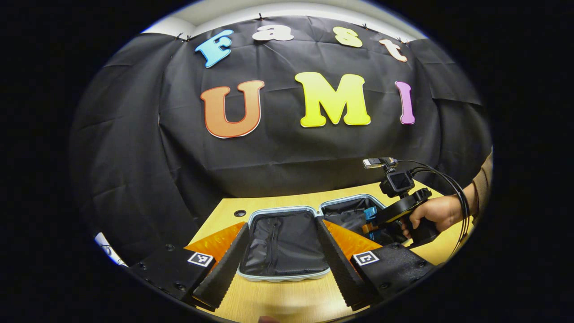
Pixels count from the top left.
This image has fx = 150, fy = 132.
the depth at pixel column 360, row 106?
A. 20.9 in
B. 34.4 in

A

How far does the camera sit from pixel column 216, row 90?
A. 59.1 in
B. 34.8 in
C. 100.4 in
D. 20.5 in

D

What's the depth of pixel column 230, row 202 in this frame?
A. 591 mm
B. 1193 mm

A

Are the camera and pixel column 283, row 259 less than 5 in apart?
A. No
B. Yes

A

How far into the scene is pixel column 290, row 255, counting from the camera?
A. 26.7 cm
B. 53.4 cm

A

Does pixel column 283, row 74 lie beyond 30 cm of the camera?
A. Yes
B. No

A

